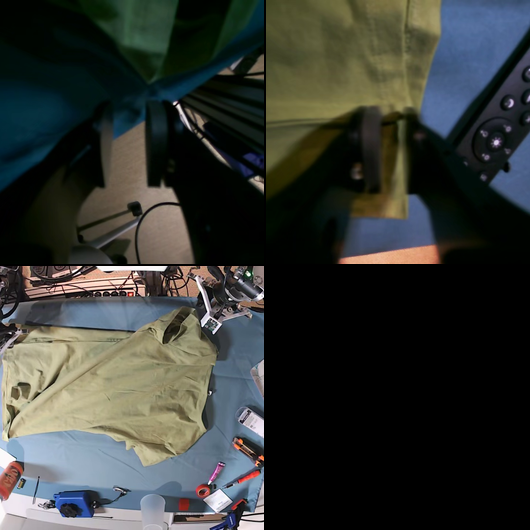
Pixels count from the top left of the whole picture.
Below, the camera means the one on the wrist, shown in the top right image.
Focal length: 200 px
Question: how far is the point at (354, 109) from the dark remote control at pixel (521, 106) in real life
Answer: 104 millimetres

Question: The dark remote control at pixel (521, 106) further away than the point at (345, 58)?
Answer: yes

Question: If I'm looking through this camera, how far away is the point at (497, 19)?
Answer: 120 millimetres

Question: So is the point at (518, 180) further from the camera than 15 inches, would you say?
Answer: no

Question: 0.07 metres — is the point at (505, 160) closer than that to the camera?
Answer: no

